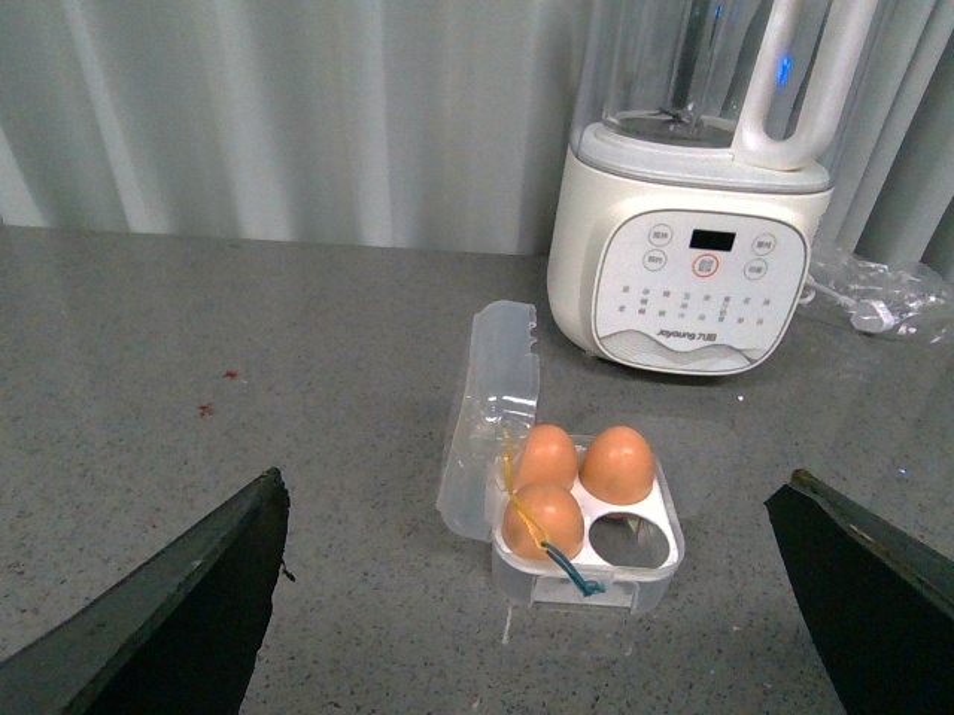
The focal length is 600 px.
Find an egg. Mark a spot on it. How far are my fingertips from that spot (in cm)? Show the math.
Where the fingertips would meet: at (528, 491), depth ≈ 10.2 cm
Egg: at (617, 472), depth ≈ 32.5 cm
Forward = object depth − fingertip depth = 32.5 − 10.2 = 22.3 cm
Right of the fingertips ≈ 6.8 cm
Down from the fingertips ≈ 3.7 cm
Distance = √(forward² + right² + down²) = √(22.3² + 6.8² + 3.7²) = 23.6 cm
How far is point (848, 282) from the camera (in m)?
0.62
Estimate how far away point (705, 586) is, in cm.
32.1
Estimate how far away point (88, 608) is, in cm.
6.8
